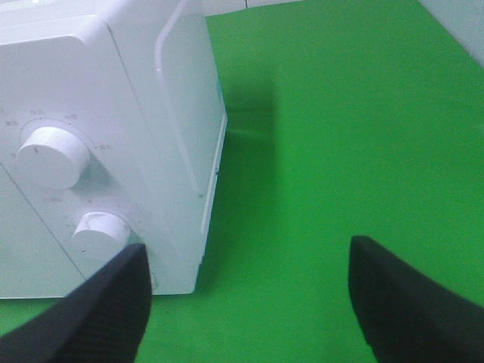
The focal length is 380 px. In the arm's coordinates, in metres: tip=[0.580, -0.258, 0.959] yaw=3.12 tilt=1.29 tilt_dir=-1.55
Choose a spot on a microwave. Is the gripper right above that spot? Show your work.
Microwave: at (113, 113)
Spot straight below the gripper: below the picture
Offset right in the picture ≈ -0.070 m
Offset up in the picture ≈ 0.113 m
Picture right, in the arm's axes = (cos(yaw), sin(yaw)) = (cos(3.12), sin(3.12)) = (-1.000, 0.022)
Picture up, in the arm's axes = (-sin(yaw), cos(yaw)) = (-0.022, -1.000)
Move = offset right × picture right + offset up × picture up = -0.070 × (-1.000, 0.022) + 0.113 × (-0.022, -1.000) = (0.068, -0.115) m
Target = tip + move = (0.580, -0.258) + (0.068, -0.115) = (0.648, -0.373) m
Length of the move = √(0.068² + (-0.115)²) = 0.134 m
Lined up (within 0.02 m)? 0.134 ≥ 0.02, so no
